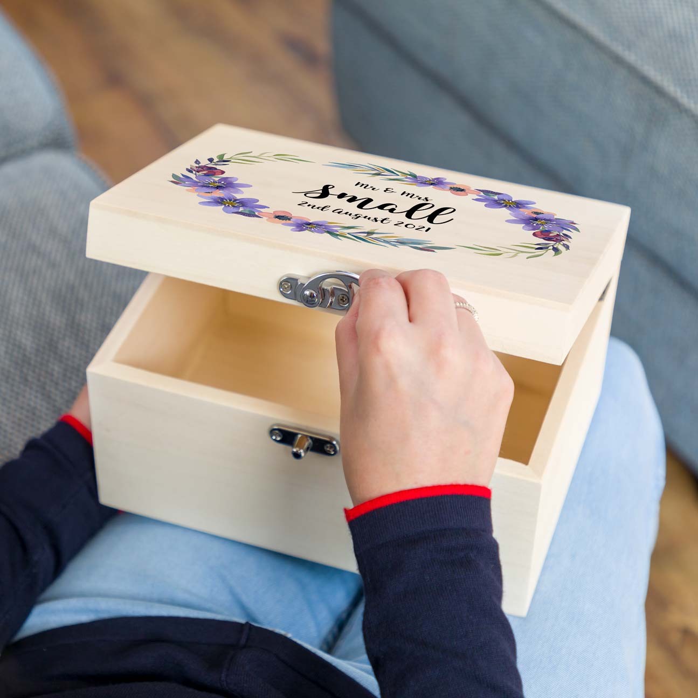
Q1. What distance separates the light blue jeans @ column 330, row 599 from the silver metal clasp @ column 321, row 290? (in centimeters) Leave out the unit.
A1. 16

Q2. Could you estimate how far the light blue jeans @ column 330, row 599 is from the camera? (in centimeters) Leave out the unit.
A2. 60

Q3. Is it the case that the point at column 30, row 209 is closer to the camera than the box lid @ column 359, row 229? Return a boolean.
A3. false

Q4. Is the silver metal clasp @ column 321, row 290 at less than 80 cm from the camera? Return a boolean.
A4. true

